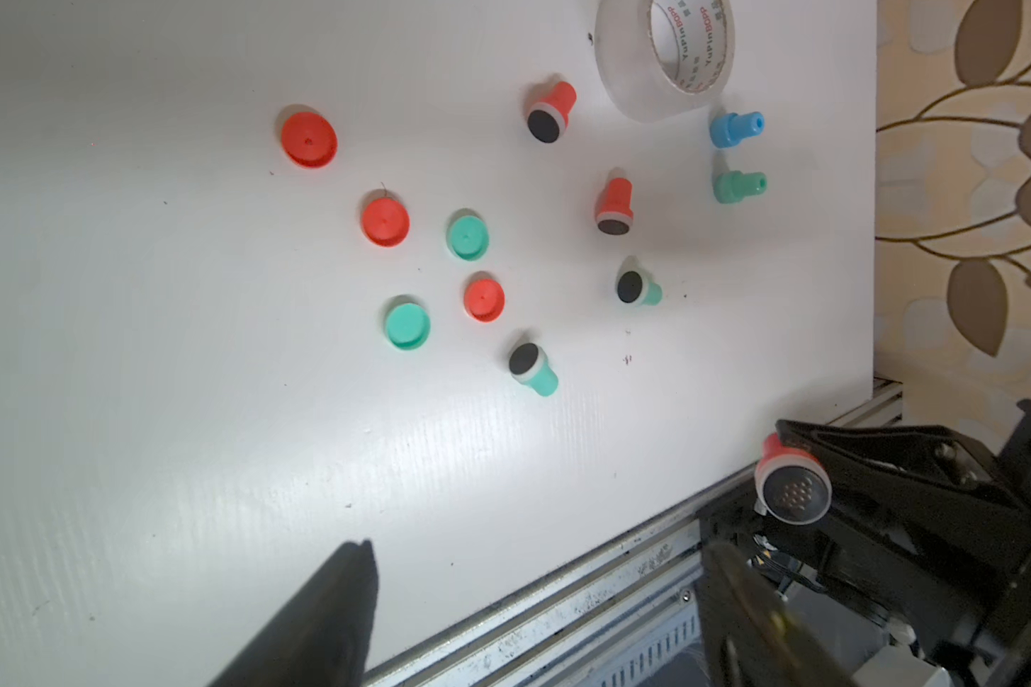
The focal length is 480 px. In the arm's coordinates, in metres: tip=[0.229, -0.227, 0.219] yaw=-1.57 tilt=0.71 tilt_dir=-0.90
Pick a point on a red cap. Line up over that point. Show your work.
Red cap: pixel (306, 133)
Where the gripper would land: (332, 378)
Offset right in the picture ~ -0.012 m
Offset up in the picture ~ 0.123 m
Picture right, in the arm's axes = (cos(yaw), sin(yaw)) = (cos(-1.57), sin(-1.57)) = (0.001, -1.000)
Picture up, in the arm's axes = (-sin(yaw), cos(yaw)) = (1.000, 0.001)
Move = offset right * picture right + offset up * picture up = -0.012 * (0.001, -1.000) + 0.123 * (1.000, 0.001) = (0.123, 0.012) m
Target = tip + move = (0.229, -0.227) + (0.123, 0.012) = (0.352, -0.215) m
Distance to move = sqrt(0.123**2 + 0.012**2) = 0.124 m
Lined up before moving (within 0.02 m)? 0.124 >= 0.02, so no
